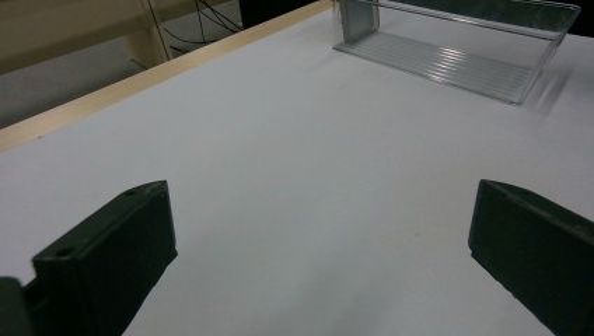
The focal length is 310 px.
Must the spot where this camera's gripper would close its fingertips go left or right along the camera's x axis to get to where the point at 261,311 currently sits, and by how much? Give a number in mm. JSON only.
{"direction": "left", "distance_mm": 31}

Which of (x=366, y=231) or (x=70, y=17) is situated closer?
(x=366, y=231)

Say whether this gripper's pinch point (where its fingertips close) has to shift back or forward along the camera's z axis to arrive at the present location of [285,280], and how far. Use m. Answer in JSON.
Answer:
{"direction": "forward", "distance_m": 0.087}

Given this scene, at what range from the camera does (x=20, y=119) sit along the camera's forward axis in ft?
4.973

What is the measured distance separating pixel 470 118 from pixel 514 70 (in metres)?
0.113

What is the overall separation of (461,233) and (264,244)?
14.5 cm

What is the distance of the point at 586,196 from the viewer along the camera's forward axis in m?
0.241

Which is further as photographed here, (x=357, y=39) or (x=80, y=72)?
(x=80, y=72)

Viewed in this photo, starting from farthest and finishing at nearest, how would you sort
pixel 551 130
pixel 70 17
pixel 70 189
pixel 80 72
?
pixel 80 72, pixel 70 17, pixel 551 130, pixel 70 189

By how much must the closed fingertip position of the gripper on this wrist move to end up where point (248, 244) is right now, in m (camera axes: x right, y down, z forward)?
(-0.045, 0.048, 0.107)

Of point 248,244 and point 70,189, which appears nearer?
point 248,244

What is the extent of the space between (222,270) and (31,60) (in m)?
1.576

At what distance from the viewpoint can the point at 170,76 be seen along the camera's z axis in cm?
44.3

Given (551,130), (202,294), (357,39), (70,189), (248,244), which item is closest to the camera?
(202,294)

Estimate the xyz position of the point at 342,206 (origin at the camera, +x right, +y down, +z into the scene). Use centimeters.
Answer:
(3.6, 3.0, 24.3)

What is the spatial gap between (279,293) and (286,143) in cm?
15.0

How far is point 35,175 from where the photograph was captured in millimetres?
279

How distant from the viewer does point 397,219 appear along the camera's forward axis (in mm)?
232

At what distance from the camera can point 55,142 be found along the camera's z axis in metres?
0.315

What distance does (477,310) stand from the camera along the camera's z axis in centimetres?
18.3

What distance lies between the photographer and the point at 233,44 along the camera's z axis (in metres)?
0.512

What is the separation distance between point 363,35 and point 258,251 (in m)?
0.368

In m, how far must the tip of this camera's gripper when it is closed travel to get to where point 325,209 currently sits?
0.131

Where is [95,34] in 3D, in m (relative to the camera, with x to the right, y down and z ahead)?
(-0.919, -0.615, 1.378)

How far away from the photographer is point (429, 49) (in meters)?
0.415

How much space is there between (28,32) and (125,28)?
14.69 inches

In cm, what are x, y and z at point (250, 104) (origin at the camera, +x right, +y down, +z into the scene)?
(-5.4, -7.5, 35.5)
